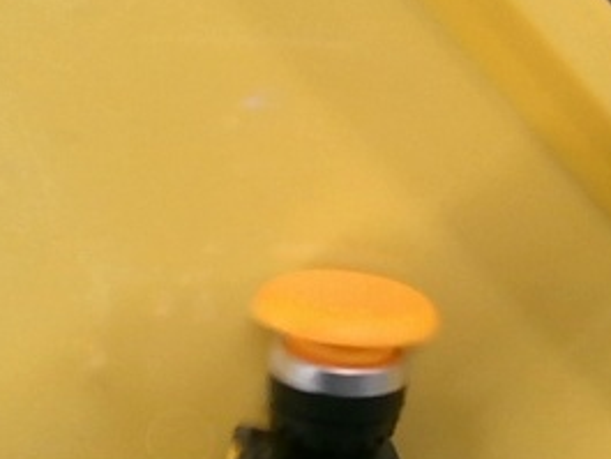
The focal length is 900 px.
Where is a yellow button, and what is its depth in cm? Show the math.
Position in the image: (342, 319)
Opposite edges: (257, 318), (436, 318)
Size in pixels = 436 - 257 = 179 px
Real size ~ 3.8 cm
Distance from the camera = focal length * real size / size in pixels = 900 * 3.8 / 179 = 19.1 cm
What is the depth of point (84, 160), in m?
0.198
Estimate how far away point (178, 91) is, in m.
0.198
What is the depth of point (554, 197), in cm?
21.0
